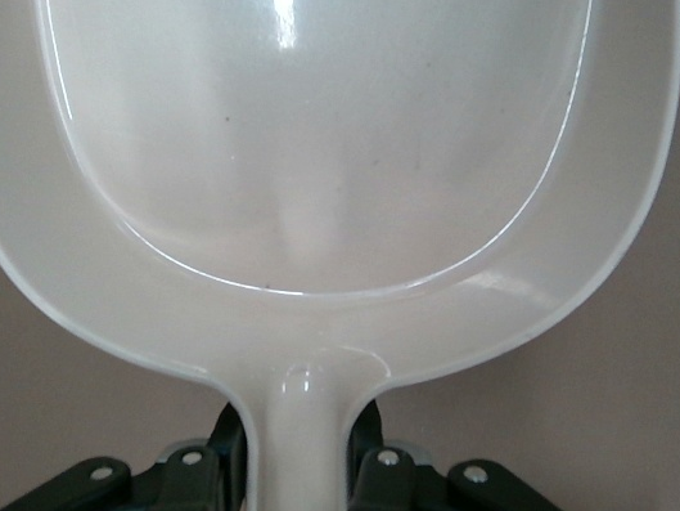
The surface at column 35, row 151 closer than the surface at column 121, row 471? Yes or no? -> no
Using depth, how far is the dustpan located at column 316, row 129 from the surface at column 368, row 174 in inches? Leave out the unit. -> 1.0
Depth estimate for the surface at column 554, row 294, please. Give it in inches. Leave out the unit. -> 5.9
